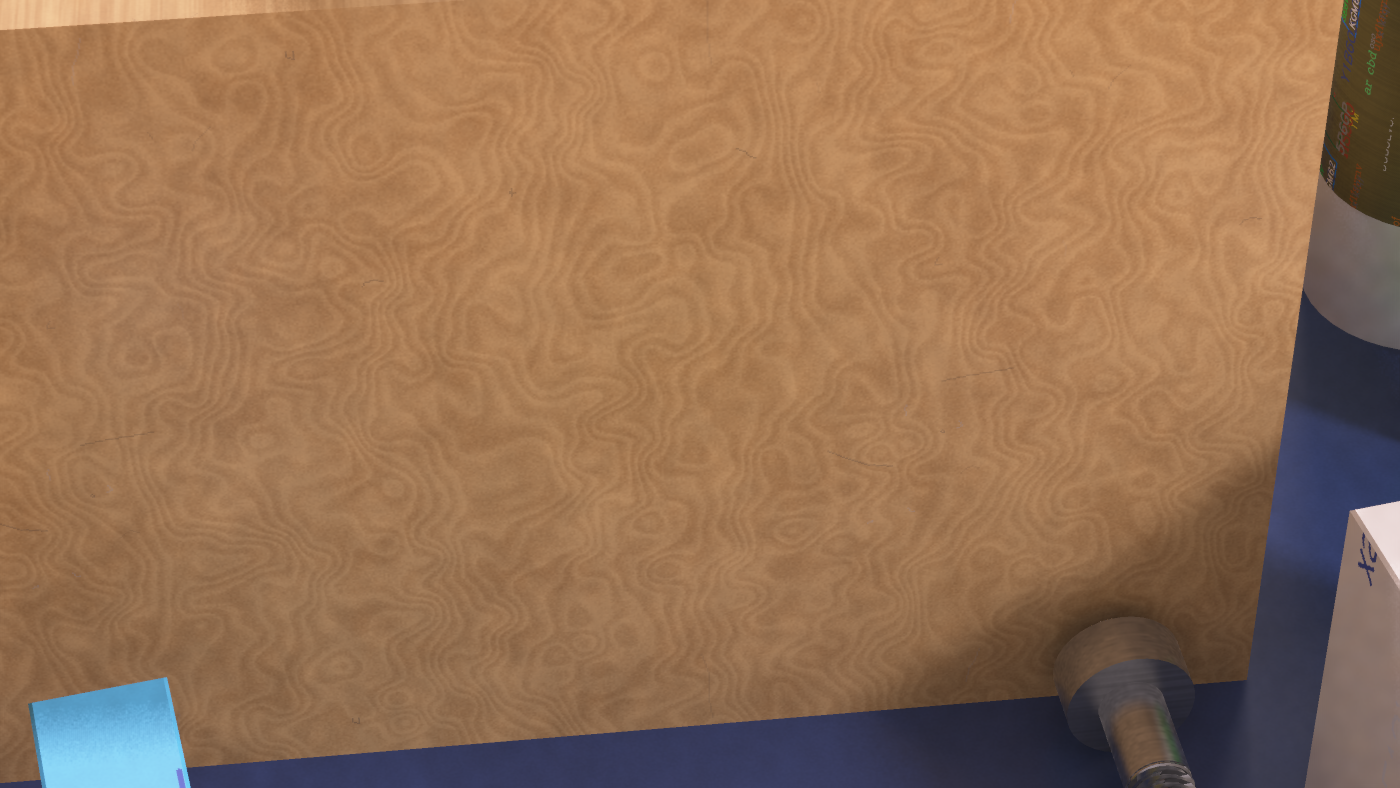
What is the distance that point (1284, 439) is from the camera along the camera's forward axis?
873mm

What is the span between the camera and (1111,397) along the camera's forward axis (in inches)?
29.26

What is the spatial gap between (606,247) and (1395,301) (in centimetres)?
28.0

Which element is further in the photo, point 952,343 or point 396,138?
point 952,343

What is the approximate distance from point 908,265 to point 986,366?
0.035 metres

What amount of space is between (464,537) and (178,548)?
2.48 inches

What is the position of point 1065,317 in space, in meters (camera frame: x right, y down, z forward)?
(0.079, -0.017, 0.727)

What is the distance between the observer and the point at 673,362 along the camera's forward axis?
2.371 ft

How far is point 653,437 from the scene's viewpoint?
0.736 meters

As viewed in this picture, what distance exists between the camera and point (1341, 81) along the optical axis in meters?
0.870

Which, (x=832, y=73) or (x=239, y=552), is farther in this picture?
(x=239, y=552)

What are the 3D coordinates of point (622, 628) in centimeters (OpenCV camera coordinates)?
(-1.8, 5.4, 77.2)

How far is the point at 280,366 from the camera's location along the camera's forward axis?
0.711 metres

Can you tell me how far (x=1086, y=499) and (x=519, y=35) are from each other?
18.4cm

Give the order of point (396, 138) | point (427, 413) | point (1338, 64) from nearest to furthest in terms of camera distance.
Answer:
point (396, 138), point (427, 413), point (1338, 64)

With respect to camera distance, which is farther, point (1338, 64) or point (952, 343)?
point (1338, 64)

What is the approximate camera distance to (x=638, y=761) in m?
0.786

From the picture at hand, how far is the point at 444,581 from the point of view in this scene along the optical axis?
0.756 m

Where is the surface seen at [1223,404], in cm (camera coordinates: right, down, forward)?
(11.7, 0.2, 74.8)

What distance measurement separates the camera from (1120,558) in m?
0.775

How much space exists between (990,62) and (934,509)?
0.399 ft

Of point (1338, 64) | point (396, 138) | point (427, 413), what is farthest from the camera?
point (1338, 64)

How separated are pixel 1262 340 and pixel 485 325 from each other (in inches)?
6.73
